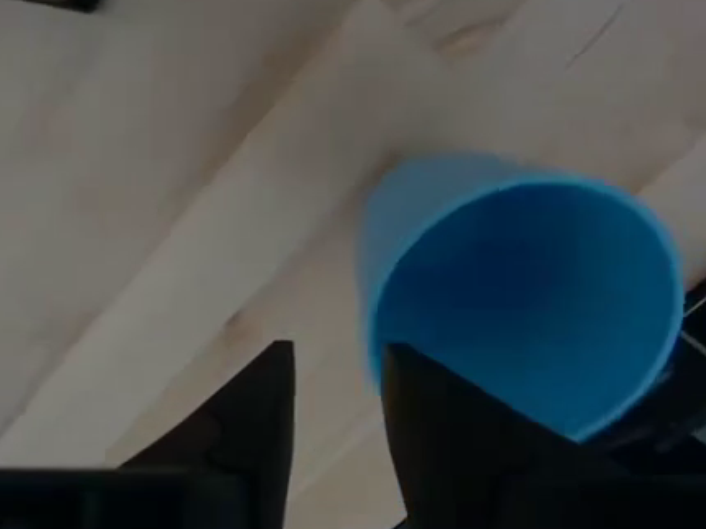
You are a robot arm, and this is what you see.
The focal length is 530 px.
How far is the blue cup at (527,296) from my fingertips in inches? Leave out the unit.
4.1
